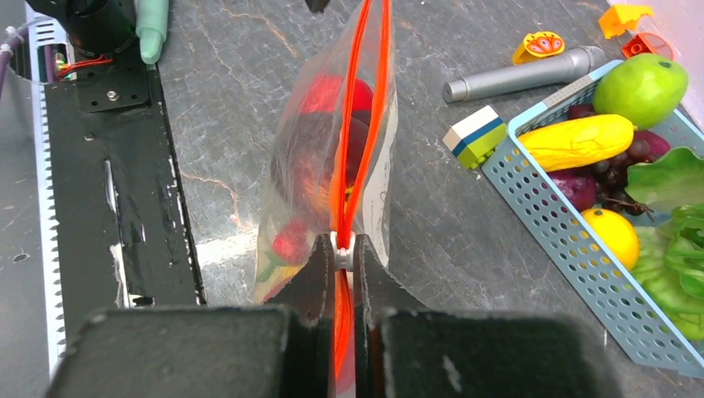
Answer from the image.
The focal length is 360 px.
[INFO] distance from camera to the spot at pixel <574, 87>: 0.398 m
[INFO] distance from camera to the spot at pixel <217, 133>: 0.409 m
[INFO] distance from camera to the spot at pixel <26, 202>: 0.350 m
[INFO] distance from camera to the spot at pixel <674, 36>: 0.543 m
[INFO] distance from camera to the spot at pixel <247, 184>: 0.393 m
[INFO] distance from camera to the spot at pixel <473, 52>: 0.509 m
